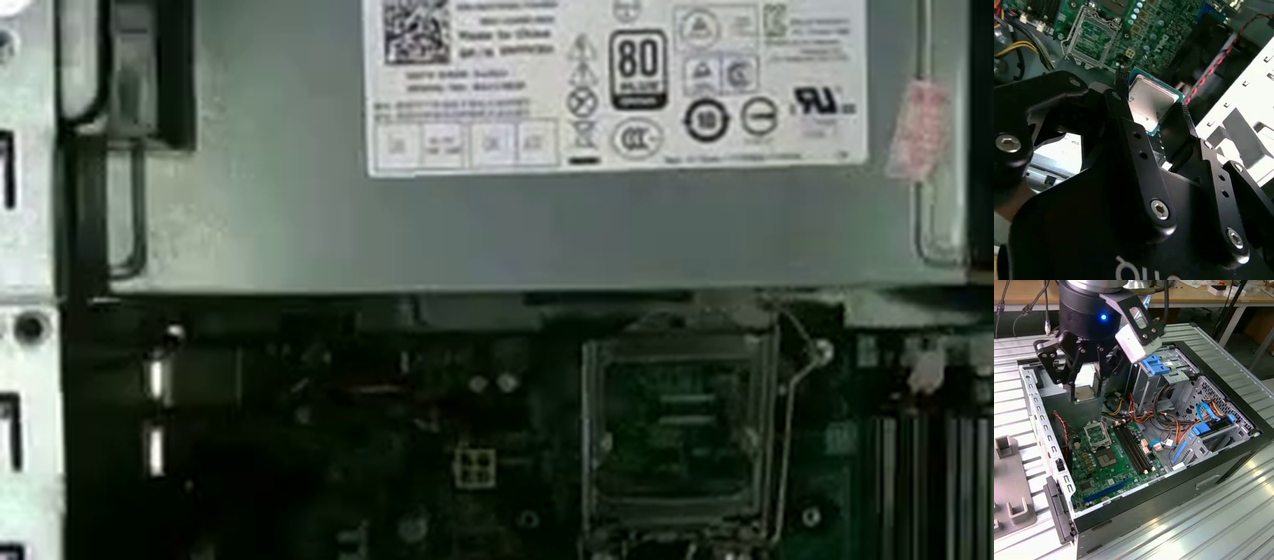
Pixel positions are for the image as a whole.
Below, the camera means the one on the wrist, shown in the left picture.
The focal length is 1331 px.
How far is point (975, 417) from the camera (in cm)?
34.5
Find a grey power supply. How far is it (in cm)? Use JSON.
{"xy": [570, 29], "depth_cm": 20.5}
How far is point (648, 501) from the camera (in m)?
0.351
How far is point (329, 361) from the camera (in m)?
0.351
